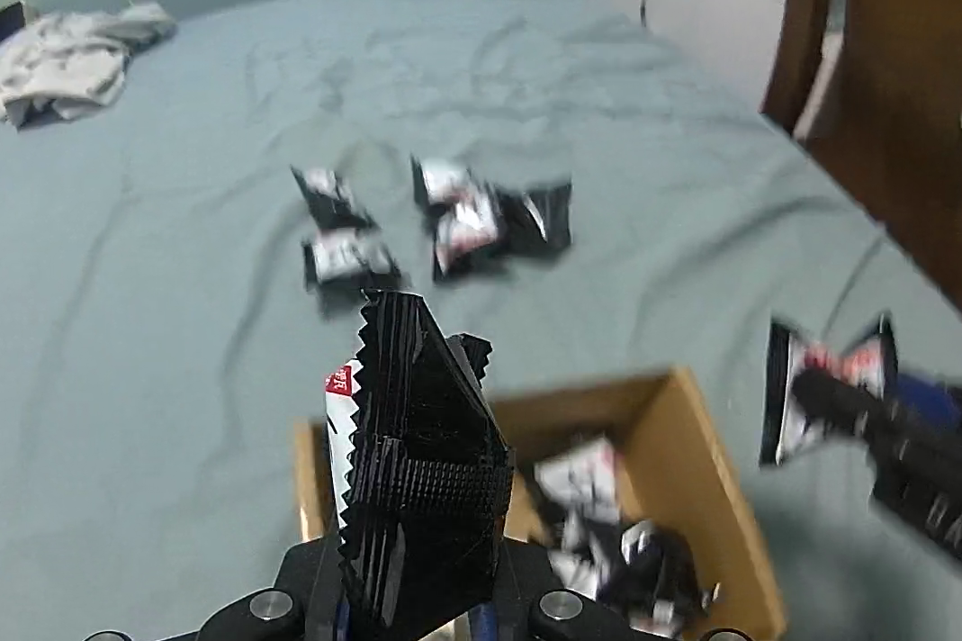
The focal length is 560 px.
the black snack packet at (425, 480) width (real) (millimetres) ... 26
